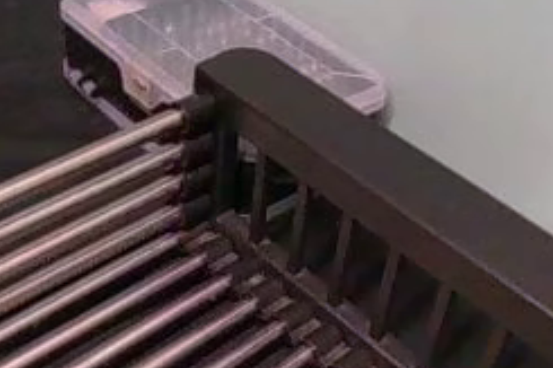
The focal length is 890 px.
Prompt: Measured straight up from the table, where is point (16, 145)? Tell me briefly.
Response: Its height is 0.0 cm.

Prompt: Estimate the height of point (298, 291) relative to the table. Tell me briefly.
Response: It's 1.7 cm up.

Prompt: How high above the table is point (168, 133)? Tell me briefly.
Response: It's 7.0 cm up.

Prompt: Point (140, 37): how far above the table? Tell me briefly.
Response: It's 5.1 cm up.

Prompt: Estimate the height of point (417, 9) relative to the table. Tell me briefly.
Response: It's 8.8 cm up.

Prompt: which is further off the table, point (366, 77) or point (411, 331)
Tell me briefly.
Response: It's point (366, 77).

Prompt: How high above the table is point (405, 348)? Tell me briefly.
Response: It's 1.9 cm up.

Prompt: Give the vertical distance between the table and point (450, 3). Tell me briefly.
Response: Its height is 9.8 cm.

